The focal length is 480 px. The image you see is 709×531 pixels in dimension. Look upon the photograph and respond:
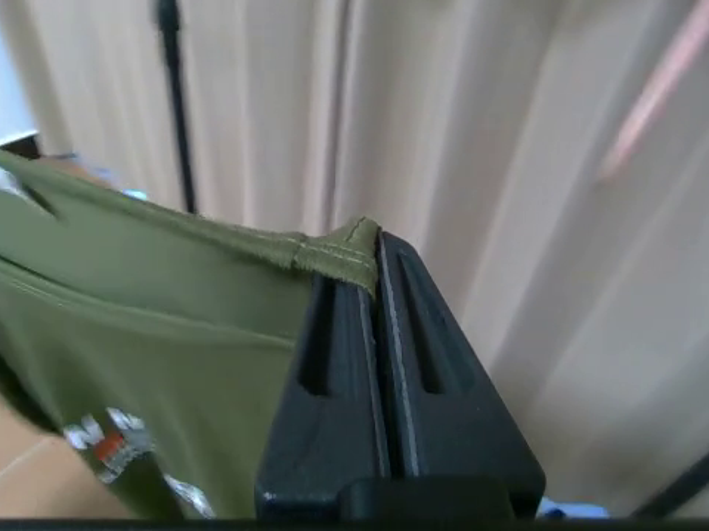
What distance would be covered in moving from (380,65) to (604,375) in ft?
2.014

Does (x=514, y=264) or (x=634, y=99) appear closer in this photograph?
(x=634, y=99)

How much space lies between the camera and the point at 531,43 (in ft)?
1.839

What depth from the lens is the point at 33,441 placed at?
36.79 inches

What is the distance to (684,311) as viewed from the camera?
0.674 meters

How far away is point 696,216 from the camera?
1.949ft

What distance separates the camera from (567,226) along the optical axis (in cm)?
70.2

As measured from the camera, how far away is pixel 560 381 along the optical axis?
864 millimetres

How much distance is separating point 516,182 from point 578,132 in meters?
0.105

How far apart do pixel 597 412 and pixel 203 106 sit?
3.030ft

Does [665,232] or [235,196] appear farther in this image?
[235,196]

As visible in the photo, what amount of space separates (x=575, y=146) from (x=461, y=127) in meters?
0.150

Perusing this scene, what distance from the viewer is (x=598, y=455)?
36.49 inches

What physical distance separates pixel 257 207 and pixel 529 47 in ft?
1.948

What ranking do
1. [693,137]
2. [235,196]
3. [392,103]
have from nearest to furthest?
[693,137]
[392,103]
[235,196]

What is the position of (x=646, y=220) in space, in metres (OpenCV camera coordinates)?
(0.370, -0.057, 0.625)

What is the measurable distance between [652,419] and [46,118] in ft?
4.974

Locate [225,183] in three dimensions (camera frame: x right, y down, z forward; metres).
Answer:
(-0.285, -0.181, 1.055)

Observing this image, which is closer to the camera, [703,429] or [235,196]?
[703,429]

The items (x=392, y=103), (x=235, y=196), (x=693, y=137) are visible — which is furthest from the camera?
(x=235, y=196)

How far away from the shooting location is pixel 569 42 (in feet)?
1.838

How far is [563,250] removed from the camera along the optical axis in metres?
0.724

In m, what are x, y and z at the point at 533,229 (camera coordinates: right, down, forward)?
(0.271, -0.054, 0.738)
